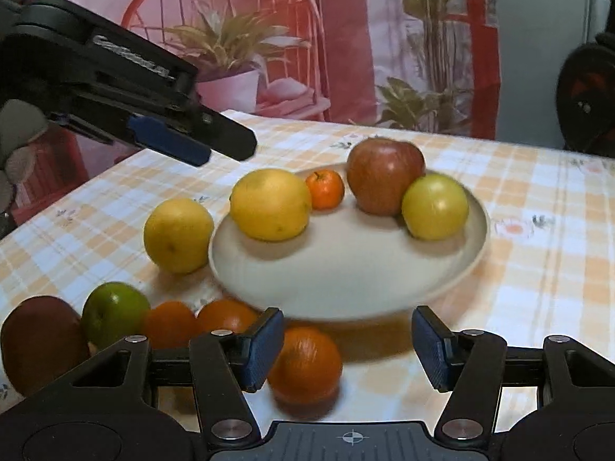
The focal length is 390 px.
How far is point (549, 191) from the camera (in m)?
0.328
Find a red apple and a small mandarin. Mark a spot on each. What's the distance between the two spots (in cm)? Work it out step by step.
Red apple: pixel (385, 176), depth ≈ 28.2 cm
Small mandarin: pixel (324, 189), depth ≈ 31.8 cm
Difference in the image plane ≈ 4.7 cm
Depth difference = 31.8 - 28.2 = 3.6 cm
Total distance = √(difference in the image plane² + depth difference²) = √(4.7² + 3.6²) = 5.9 cm
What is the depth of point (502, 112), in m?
1.413
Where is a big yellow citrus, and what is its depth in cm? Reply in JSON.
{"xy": [270, 204], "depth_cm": 27.0}
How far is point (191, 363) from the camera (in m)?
0.079
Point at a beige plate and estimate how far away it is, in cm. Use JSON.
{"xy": [350, 281], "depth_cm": 25.2}
